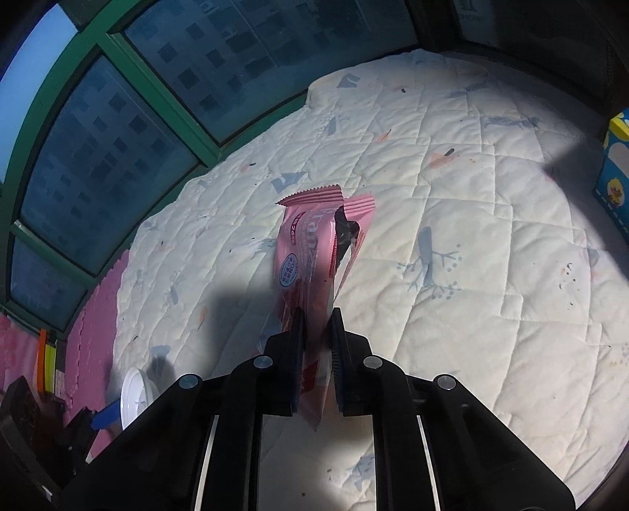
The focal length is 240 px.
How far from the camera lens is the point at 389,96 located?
11.97 inches

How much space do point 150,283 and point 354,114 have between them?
0.418 m

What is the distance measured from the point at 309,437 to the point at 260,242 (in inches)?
7.61

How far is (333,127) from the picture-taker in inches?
12.53

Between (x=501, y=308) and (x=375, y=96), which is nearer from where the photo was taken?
(x=501, y=308)

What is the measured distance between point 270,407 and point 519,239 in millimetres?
188

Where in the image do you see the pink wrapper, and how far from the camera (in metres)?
[310,251], 0.115 metres

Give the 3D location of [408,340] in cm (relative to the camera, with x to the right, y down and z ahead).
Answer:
(6.0, 5.7, 14.2)

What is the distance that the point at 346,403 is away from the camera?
0.201ft

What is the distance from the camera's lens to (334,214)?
11.5 centimetres

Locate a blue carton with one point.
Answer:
(617, 173)

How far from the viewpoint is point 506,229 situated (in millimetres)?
142

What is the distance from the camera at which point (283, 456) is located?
0.428ft

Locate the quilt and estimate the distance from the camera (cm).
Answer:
[471,235], 15.5 cm

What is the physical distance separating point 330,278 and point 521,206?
171 mm

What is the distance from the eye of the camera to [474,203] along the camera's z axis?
0.165 metres

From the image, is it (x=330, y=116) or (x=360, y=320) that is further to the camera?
(x=330, y=116)

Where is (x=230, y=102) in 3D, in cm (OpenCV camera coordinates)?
(-17.6, -31.0, 40.4)

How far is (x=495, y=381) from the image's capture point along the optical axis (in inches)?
3.97

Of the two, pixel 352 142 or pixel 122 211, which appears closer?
pixel 352 142
